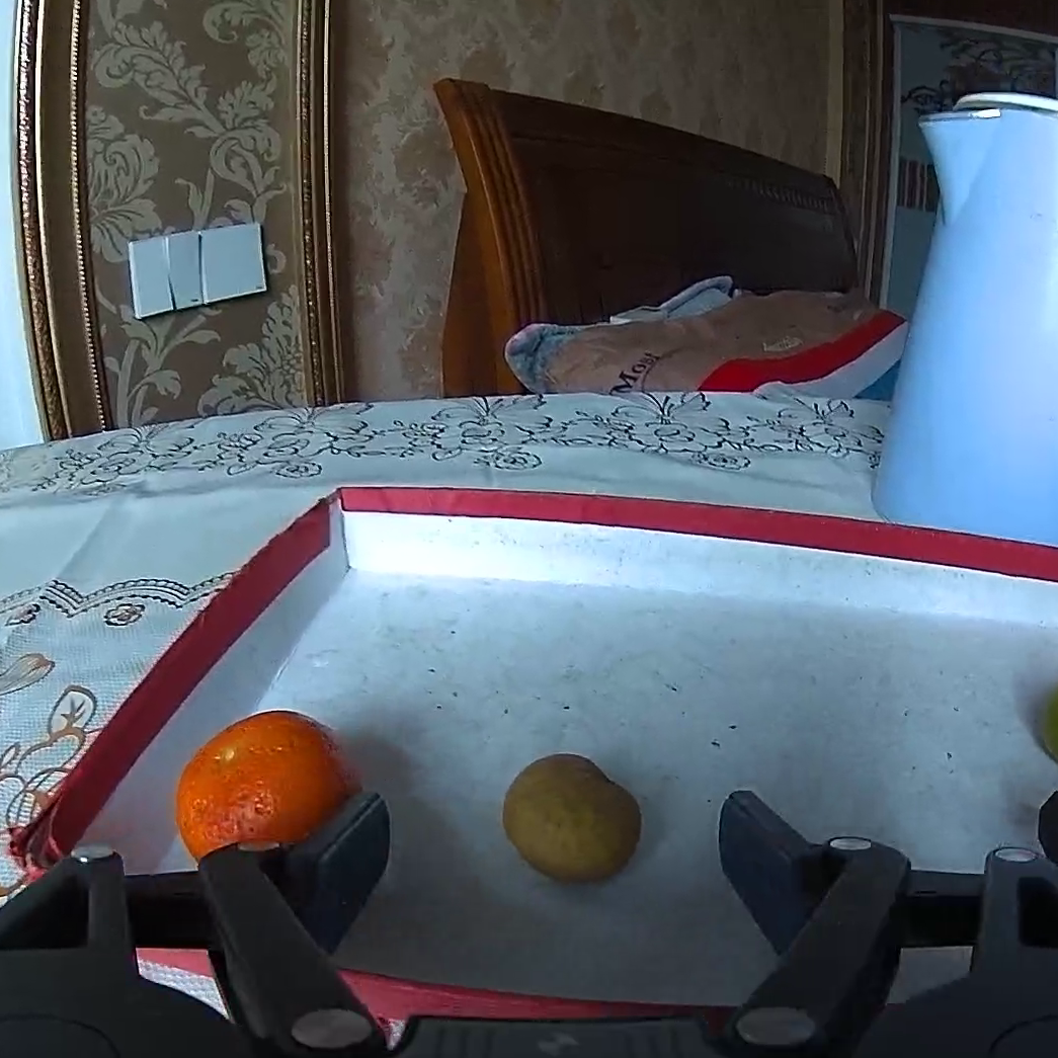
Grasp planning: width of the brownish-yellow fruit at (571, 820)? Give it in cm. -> 3.1 centimetres.
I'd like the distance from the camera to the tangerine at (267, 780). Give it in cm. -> 15.2 centimetres.
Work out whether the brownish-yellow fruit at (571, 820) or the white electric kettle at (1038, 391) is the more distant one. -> The white electric kettle.
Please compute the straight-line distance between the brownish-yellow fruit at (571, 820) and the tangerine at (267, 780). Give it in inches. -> 2.6 inches.
